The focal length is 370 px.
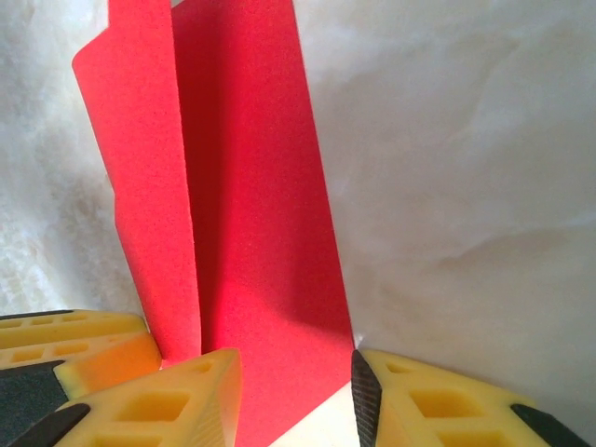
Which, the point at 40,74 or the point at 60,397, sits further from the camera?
the point at 40,74

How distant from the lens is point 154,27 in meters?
0.10

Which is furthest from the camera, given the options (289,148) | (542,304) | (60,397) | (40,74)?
(40,74)

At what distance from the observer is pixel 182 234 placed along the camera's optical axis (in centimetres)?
12.0

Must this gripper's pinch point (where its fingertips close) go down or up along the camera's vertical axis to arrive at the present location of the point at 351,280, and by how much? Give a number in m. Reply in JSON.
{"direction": "up", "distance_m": 0.023}

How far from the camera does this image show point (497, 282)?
2.61 inches

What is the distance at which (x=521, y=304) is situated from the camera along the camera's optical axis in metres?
0.07

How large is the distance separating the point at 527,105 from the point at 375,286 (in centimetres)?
4.5

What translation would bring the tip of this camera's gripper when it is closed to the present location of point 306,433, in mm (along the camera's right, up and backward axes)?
(2, -30, -22)

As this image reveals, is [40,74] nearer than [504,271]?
No

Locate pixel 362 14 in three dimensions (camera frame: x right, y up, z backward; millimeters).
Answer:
(12, 38, -66)

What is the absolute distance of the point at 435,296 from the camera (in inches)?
2.94

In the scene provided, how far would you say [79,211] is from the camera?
0.17 meters

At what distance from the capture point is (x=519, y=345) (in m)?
0.07

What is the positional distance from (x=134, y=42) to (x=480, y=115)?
94 millimetres

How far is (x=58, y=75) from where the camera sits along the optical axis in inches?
5.45

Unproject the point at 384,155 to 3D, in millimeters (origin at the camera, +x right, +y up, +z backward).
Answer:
(17, 14, -72)

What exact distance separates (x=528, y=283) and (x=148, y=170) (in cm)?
10.8

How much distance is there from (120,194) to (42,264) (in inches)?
5.27

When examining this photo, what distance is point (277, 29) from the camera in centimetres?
7.6

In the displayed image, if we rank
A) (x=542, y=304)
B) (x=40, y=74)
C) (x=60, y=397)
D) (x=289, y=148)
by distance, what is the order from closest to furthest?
(x=542, y=304), (x=289, y=148), (x=60, y=397), (x=40, y=74)

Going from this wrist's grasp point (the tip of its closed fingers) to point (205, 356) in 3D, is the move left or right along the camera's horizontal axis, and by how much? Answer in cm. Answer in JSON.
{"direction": "left", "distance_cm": 2.2}

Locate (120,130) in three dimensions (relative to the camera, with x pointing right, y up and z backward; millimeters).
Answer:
(-59, 32, -121)

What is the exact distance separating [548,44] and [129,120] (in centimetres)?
11.0

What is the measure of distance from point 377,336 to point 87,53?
128 millimetres

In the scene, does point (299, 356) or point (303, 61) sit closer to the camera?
point (303, 61)

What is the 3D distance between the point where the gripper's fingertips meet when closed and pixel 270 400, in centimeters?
3.6
